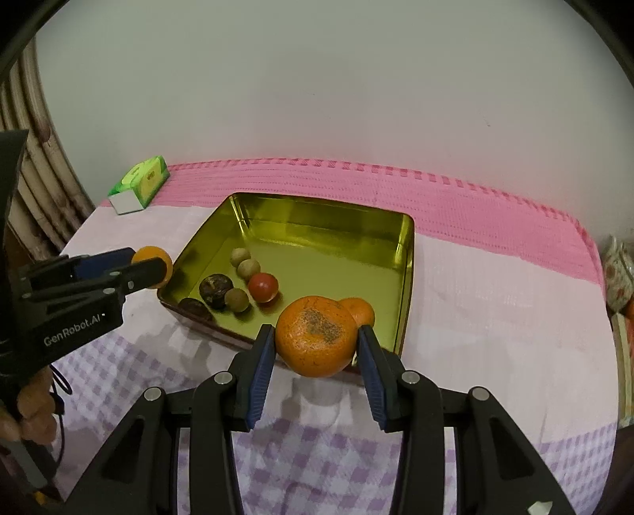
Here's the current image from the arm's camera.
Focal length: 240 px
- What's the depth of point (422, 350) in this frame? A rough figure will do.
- 0.21 meters
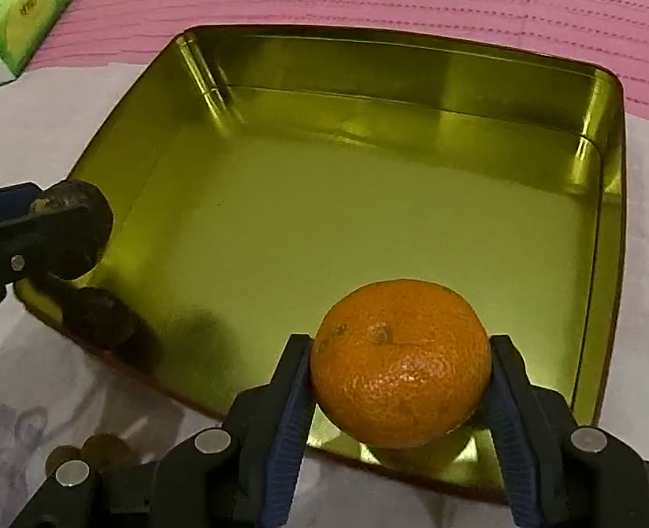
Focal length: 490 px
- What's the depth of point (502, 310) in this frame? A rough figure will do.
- 0.19 meters
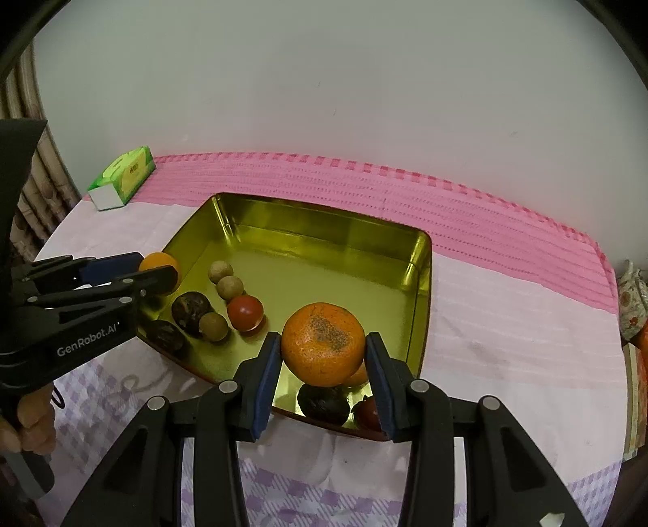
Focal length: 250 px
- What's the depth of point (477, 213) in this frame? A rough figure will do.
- 0.30 meters
